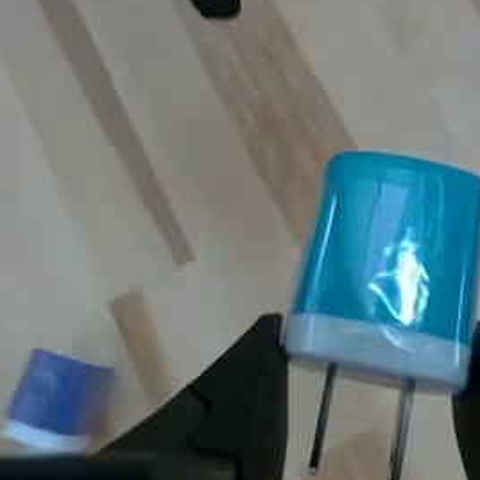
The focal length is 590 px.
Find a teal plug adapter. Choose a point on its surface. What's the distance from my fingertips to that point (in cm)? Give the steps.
Where the fingertips would meet: at (372, 342), depth ~ 10.9 cm
Teal plug adapter: at (391, 269), depth ~ 8.4 cm
Ahead = object depth - fingertip depth = 8.4 - 10.9 = -2.5 cm
Right of the fingertips ~ 0.0 cm
Down from the fingertips ~ -1.5 cm
Total distance = sqrt(ahead**2 + right**2 + down**2) = sqrt((-2.5)**2 + 0.0**2 + (-1.5)**2) = 2.9 cm
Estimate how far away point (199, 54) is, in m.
0.28
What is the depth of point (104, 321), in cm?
25.4
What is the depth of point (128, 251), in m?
0.26
